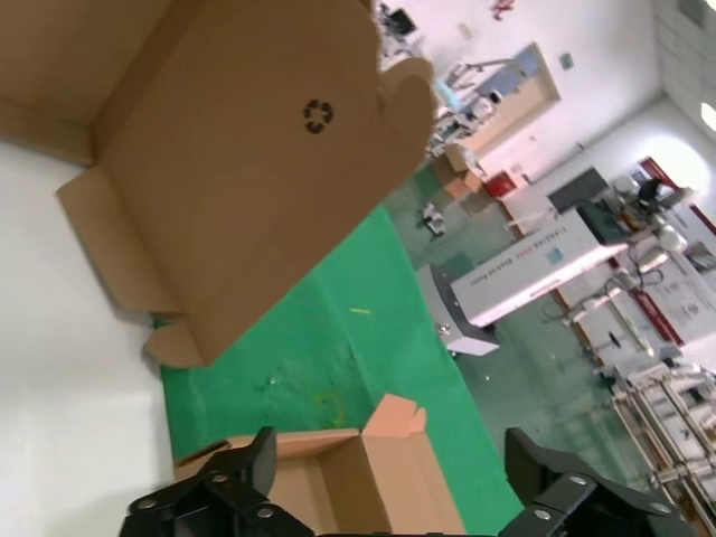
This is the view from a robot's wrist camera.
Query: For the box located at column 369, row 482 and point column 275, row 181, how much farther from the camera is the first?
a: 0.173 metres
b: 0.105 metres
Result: b: 0.105 metres
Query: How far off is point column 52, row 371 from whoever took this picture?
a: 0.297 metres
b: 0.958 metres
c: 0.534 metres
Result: a: 0.297 metres
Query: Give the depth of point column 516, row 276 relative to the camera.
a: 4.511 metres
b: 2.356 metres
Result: b: 2.356 metres
